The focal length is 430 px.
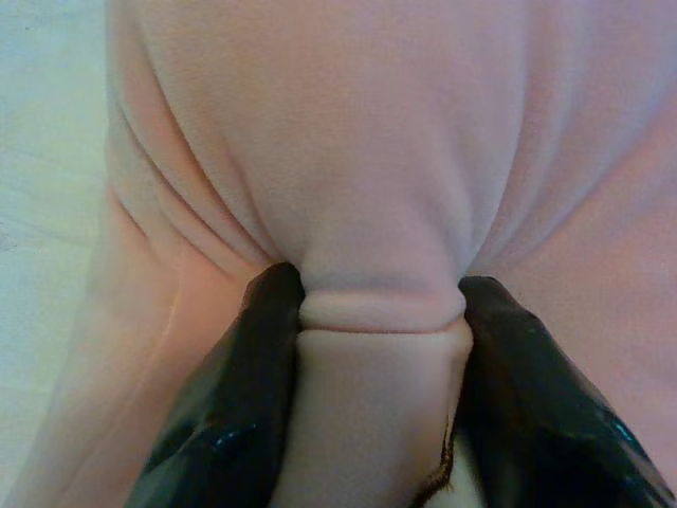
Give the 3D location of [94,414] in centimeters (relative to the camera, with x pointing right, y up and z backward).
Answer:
(-5.2, -3.3, -9.1)

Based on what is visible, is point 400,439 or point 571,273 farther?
point 571,273

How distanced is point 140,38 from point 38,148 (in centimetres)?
8.8

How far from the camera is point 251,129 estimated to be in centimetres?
7.2

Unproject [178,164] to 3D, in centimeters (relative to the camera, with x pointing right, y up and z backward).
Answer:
(-3.2, 1.8, -8.4)

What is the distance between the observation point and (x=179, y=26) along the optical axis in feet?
0.228

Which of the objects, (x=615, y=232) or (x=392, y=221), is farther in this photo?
(x=615, y=232)

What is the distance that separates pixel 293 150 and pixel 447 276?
0.108 ft

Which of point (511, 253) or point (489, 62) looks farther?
point (511, 253)

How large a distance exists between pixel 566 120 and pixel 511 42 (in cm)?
1.9

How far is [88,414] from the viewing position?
92mm

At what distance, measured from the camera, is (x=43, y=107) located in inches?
5.74

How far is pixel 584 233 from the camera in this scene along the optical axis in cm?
9.1

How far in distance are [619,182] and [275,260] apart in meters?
0.072

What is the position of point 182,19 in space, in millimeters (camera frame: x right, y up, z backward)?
(-25, 38, -69)

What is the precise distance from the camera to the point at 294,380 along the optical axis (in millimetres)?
69

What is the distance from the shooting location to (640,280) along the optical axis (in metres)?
0.093

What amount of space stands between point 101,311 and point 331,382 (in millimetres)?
67

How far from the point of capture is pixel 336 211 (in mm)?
70

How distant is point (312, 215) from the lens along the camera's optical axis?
0.238ft

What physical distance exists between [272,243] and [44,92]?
121 millimetres
